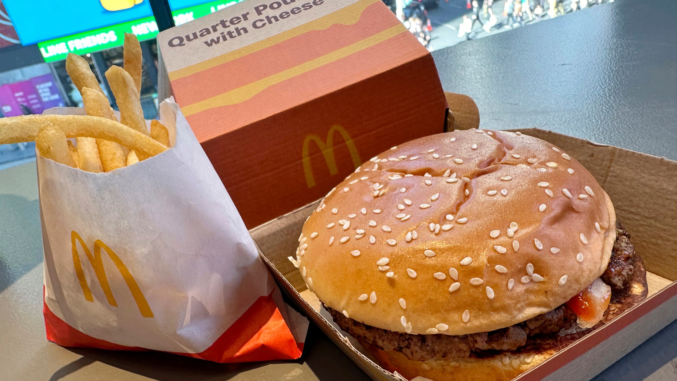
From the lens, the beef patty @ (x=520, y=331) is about 7 inches away.
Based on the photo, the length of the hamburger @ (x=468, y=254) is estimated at 4 inches.
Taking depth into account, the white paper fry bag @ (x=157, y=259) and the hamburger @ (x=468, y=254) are 4 inches apart.
